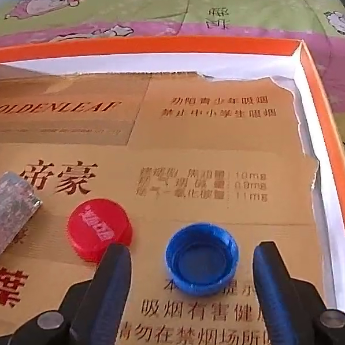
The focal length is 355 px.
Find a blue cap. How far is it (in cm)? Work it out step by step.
Pixel: (201, 258)
Opposite edges: (165, 259), (238, 259)
Span in pixels = 238 − 165 = 73 px
Physical span ≈ 3.1 cm
Distance from the camera = focal length × physical span / span in pixels = 355 × 3.1 / 73 = 15.1 cm
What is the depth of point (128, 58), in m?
0.26
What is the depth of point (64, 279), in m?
0.15
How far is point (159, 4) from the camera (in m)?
0.38
